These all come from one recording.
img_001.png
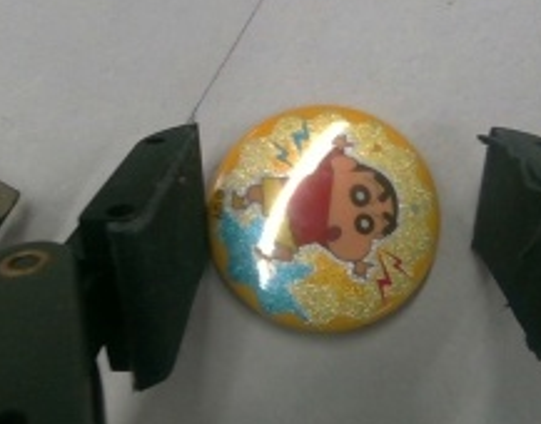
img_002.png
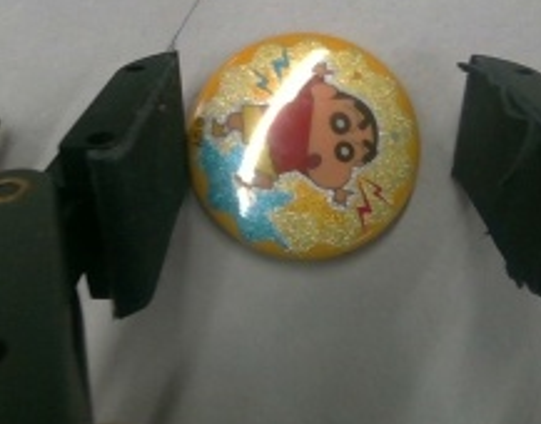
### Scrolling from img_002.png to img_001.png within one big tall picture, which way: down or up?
up

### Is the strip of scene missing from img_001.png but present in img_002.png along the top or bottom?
bottom

